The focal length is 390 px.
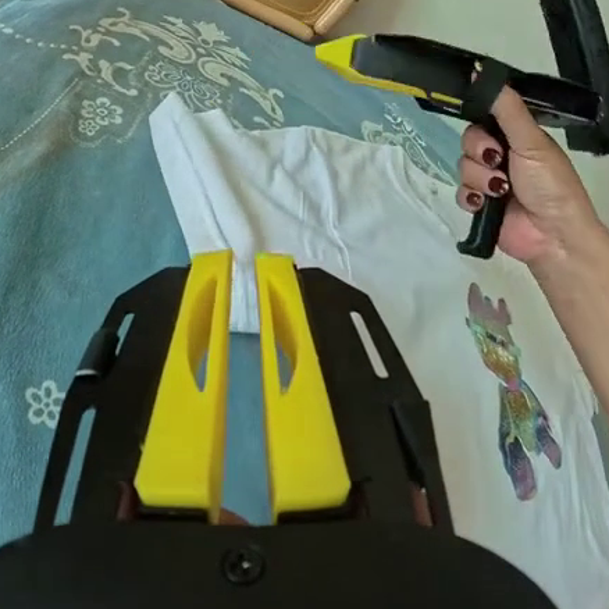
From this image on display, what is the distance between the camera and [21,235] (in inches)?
9.50

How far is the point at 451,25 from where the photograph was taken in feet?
2.931

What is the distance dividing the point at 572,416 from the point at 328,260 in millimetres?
633

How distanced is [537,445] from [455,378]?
226 mm

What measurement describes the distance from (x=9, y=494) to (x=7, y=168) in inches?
10.08

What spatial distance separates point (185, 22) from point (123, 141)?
0.383 metres

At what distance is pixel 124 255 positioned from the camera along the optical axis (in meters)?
0.298

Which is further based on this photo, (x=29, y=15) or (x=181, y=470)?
(x=29, y=15)

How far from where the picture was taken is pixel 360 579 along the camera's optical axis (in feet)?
0.165

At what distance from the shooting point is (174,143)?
362 millimetres

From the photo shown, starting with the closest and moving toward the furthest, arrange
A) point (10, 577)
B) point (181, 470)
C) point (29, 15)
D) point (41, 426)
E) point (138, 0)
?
point (10, 577), point (181, 470), point (41, 426), point (29, 15), point (138, 0)

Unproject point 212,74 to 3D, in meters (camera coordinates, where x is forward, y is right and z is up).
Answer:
(0.515, -0.132, 0.349)

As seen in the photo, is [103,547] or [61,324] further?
[61,324]

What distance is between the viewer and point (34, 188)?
0.860 feet

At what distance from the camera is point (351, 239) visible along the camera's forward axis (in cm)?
48.6

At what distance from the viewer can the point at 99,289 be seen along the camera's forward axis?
0.271 meters

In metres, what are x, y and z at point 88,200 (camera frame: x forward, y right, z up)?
(0.295, -0.186, 0.089)

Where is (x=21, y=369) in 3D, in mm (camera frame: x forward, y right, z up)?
(208, -180, -46)

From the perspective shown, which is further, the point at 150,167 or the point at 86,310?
the point at 150,167

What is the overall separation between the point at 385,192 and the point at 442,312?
0.209 metres

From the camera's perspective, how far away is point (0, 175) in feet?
0.804

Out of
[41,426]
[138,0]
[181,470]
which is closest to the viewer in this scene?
[181,470]

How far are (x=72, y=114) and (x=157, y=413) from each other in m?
0.386
